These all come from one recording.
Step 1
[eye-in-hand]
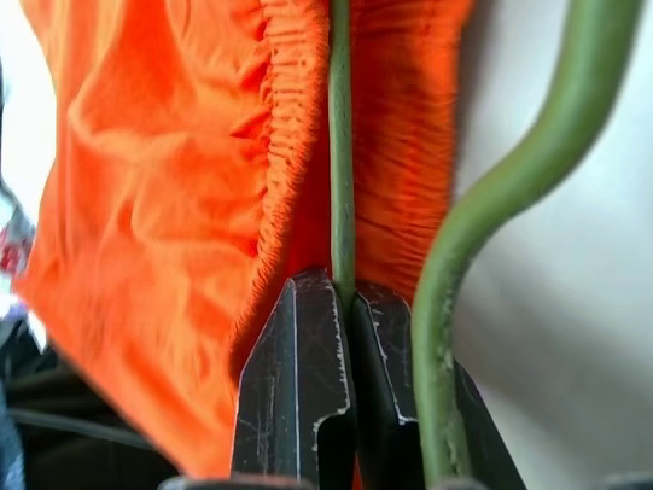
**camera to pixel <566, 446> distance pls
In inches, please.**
3.9 in from the camera.

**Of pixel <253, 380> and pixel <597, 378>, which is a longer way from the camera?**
Pixel <597, 378> is the more distant one.

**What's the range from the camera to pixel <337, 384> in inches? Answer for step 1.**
About 2.4 in from the camera.

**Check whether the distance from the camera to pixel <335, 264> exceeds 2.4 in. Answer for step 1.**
Yes.

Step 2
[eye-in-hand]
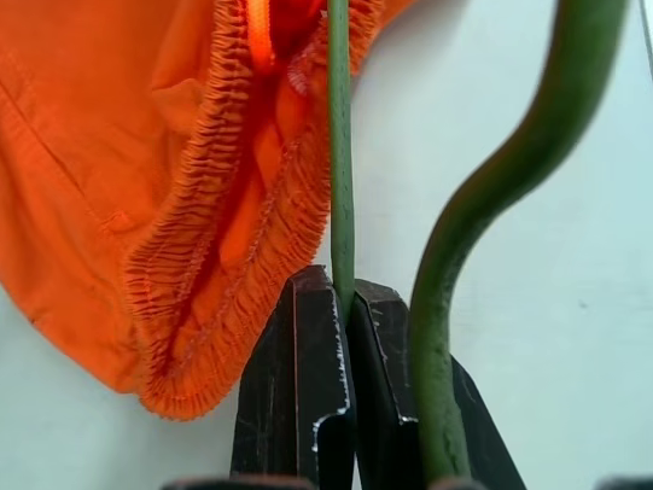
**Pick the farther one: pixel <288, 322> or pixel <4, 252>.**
The more distant is pixel <4, 252>.

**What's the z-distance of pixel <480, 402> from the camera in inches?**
It's about 2.5 in away.

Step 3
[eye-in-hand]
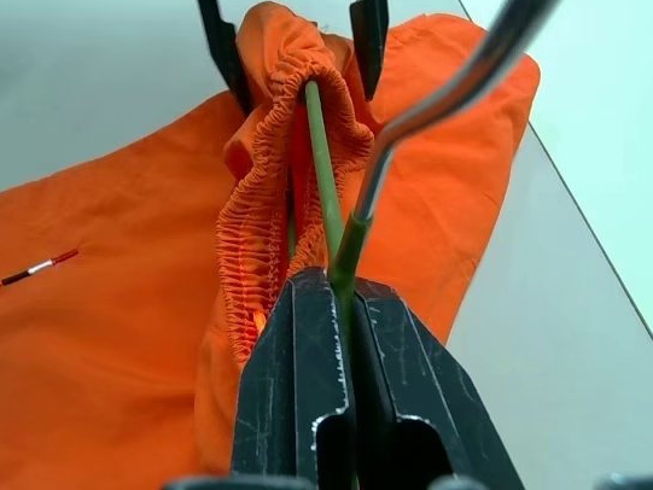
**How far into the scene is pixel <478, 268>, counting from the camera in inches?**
It's about 9.0 in away.

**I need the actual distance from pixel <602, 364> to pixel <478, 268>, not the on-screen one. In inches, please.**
2.7 in or so.

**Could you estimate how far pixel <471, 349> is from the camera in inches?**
About 8.2 in.

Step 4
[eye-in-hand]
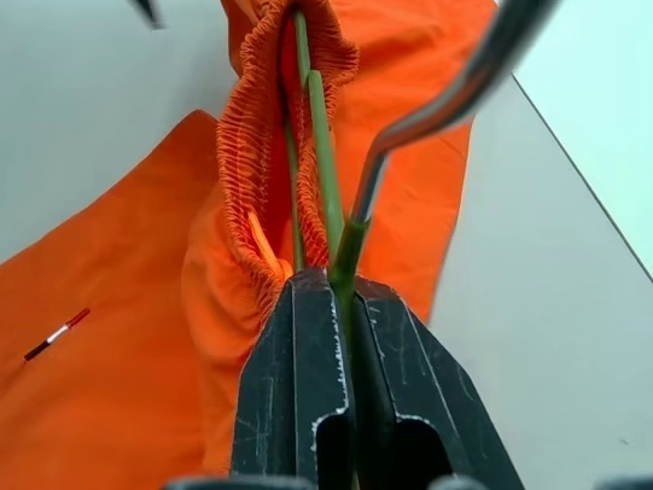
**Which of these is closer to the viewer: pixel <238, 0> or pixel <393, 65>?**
Pixel <238, 0> is closer.

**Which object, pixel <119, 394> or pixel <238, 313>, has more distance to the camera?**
Pixel <119, 394> is the more distant one.

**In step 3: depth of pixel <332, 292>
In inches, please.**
I'd say 3.0 in.

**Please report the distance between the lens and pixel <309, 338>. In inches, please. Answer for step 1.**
Roughly 2.6 in from the viewpoint.

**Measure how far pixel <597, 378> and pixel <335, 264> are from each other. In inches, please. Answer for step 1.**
That's roughly 2.2 in.

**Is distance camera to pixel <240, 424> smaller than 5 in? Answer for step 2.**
Yes.

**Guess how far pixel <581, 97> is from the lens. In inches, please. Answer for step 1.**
Its depth is about 2.0 in.

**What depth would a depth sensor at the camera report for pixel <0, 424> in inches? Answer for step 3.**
6.7 in or so.

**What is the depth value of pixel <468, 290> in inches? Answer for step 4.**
I'd estimate 9.8 in.

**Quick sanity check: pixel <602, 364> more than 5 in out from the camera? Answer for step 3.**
Yes.

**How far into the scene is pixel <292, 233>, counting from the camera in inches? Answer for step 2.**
The depth is 4.3 in.

